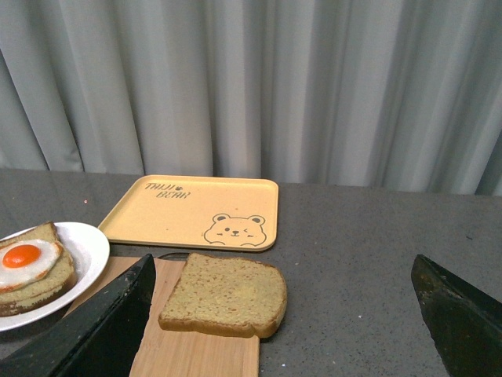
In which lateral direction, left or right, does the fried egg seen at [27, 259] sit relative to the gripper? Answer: Left
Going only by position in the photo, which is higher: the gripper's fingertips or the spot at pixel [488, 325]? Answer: The gripper's fingertips
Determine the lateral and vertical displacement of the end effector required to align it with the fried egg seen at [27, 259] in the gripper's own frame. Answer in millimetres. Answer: Left by 312 mm / down by 218 mm
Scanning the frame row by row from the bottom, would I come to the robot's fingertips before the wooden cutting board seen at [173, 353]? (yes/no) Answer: No
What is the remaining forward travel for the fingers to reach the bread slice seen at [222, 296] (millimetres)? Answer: 195 mm
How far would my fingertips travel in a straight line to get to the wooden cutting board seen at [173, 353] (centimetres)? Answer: 30.1 cm
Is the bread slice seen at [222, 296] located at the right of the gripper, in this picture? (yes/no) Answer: No
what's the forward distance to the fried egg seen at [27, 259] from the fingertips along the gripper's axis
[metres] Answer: 0.239 m
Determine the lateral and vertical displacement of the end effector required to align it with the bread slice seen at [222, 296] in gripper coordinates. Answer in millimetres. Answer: Left by 45 mm / down by 236 mm
